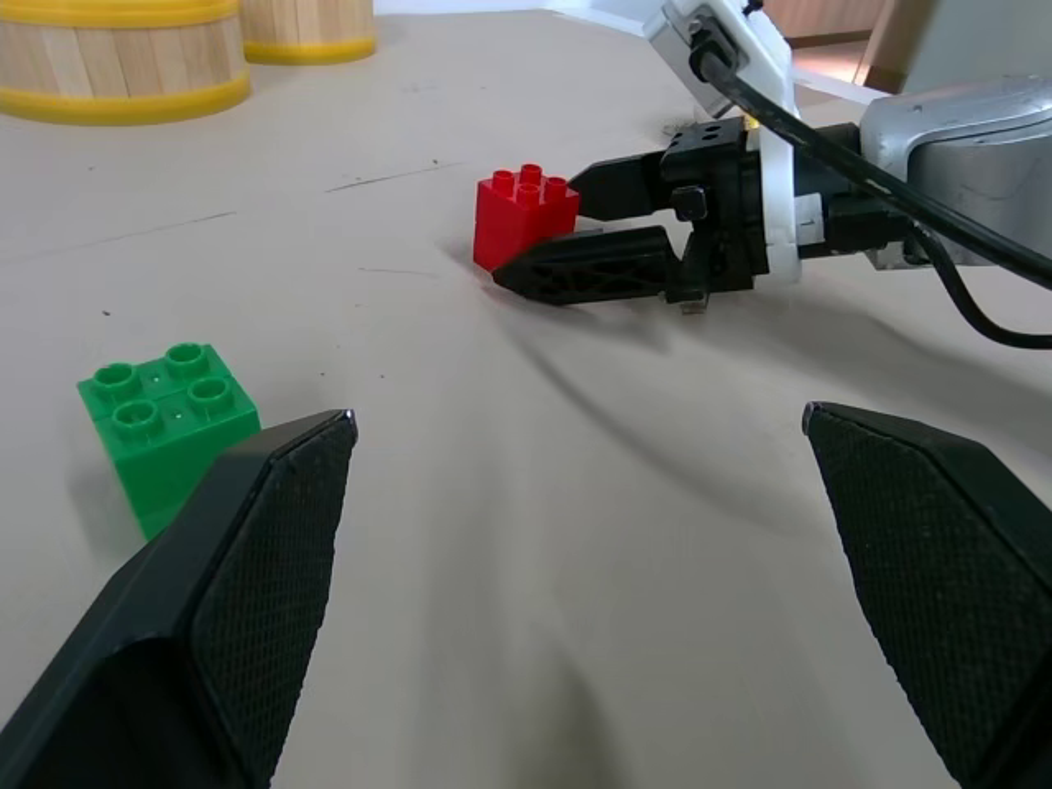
Question: Please say whether the red cube at pixel (523, 206) appears left or right of the green cube at pixel (170, 411) in the photo.
Answer: Right

Question: Is the green cube at pixel (170, 411) down or up from the red cube at pixel (523, 206) as it appears in the image?
Answer: Down

Question: To reach the red cube at pixel (523, 206), which is stationary, would the green cube at pixel (170, 411) move closer to the camera or farther from the camera?
Answer: Farther

Question: If the fingers spread to 3 centimeters, is the red cube at pixel (523, 206) too wide for them?
Answer: Yes

